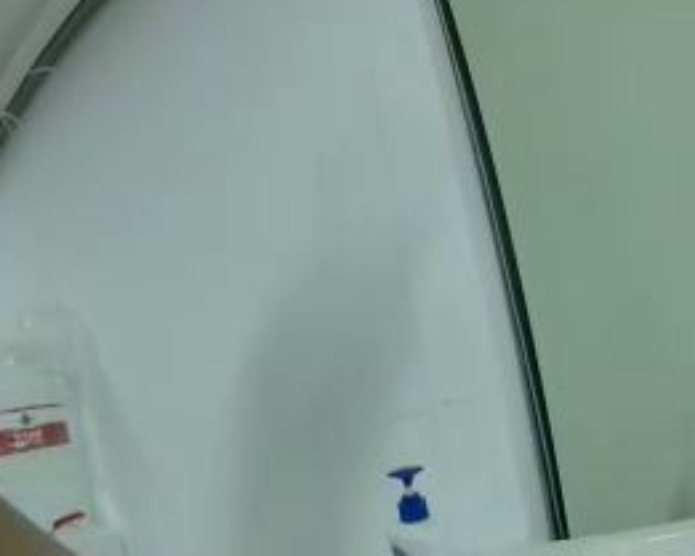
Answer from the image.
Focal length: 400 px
> Would you say the spot at [310, 262] is behind the spot at [520, 392], depth-wise, from the camera's view? Answer yes or no.
yes
> What is the distance between the camera and the spot at [584, 296]?
I'd estimate 542 mm.
> Is the spot at [454, 461] nearer the camera than the spot at [395, 166], or is it the reverse?
The spot at [454, 461], I think.
> Taking the spot at [464, 506] as the closer one, how much farther is the spot at [560, 381]?
Close to 92 mm.
